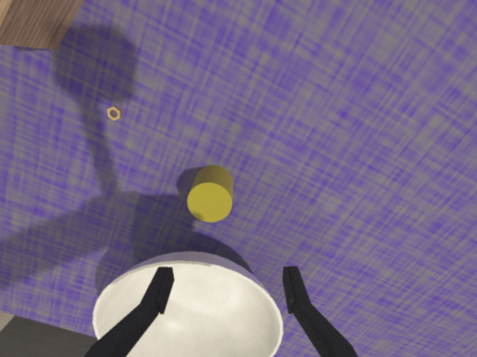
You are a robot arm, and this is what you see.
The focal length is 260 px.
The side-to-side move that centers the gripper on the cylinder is 1.6 cm left.
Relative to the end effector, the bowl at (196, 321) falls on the left.
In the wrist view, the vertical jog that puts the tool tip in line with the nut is 7.4 cm up.
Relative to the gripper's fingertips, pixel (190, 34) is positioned 3.0 cm left, 13.0 cm up and 10.7 cm forward.
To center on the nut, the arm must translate left.
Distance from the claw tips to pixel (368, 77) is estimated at 18.4 cm.
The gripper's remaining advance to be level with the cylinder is 6.4 cm.
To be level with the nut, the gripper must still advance 10.2 cm.
